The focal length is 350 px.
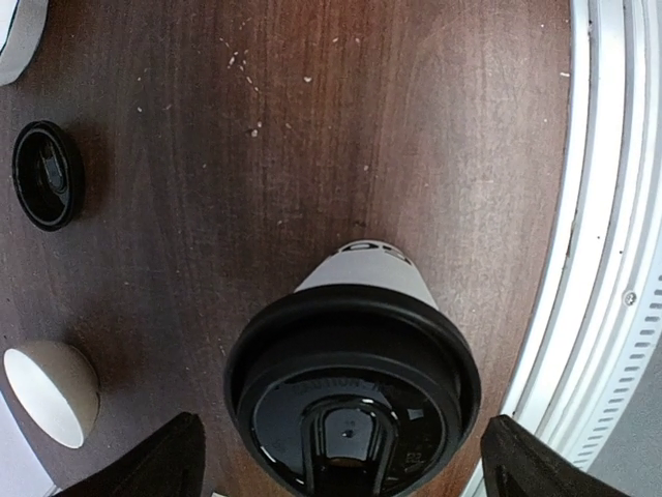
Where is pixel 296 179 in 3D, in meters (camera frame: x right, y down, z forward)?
(-0.026, -0.046, 0.199)

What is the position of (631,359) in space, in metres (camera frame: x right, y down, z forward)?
(0.231, 0.080, 0.202)

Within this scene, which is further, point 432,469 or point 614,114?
point 614,114

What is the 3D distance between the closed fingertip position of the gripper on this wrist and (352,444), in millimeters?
7

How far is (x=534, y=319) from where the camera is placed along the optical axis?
206 millimetres

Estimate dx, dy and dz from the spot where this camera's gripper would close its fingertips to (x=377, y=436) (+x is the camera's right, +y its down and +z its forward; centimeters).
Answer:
(1.0, 0.0, 0.2)

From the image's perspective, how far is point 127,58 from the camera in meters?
0.18

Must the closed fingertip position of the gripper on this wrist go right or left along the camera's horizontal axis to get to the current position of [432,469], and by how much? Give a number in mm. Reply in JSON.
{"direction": "right", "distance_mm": 29}

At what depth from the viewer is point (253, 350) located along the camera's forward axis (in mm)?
102

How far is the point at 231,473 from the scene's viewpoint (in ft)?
0.98

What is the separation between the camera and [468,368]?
3.81 inches

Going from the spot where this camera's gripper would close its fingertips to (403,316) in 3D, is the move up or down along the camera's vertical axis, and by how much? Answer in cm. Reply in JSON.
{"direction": "up", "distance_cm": 3.7}

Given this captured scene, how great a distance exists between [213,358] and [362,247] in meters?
0.15

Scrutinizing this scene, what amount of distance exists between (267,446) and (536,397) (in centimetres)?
21.7

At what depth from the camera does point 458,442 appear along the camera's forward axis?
0.10 m

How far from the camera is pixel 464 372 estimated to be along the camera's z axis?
0.10 metres

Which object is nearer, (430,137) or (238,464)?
(430,137)

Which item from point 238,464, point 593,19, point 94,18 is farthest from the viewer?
point 238,464

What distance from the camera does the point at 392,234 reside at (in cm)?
20.2

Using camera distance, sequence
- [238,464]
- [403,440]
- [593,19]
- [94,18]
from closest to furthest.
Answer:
[403,440] < [593,19] < [94,18] < [238,464]

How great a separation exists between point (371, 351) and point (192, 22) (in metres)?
0.22

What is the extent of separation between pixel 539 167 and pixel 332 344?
0.17 metres

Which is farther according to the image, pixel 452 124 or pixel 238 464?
pixel 238 464

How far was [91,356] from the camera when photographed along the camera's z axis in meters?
0.28

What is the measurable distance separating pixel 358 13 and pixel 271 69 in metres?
0.06

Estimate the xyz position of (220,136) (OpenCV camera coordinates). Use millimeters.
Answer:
(-73, -75, 196)

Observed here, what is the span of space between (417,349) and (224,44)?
20.0 cm
